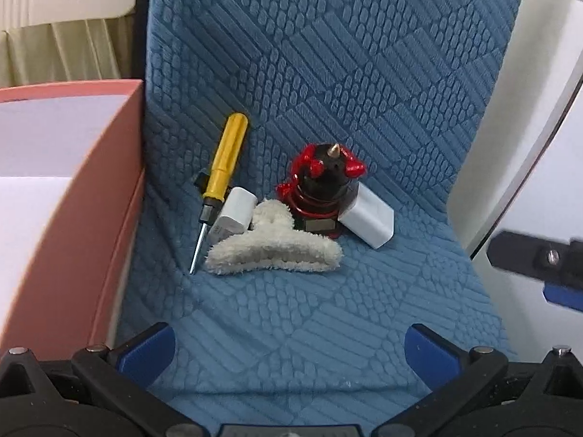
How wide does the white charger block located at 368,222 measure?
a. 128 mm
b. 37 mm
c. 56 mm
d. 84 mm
c
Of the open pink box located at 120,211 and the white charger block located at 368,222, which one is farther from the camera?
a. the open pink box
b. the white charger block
b
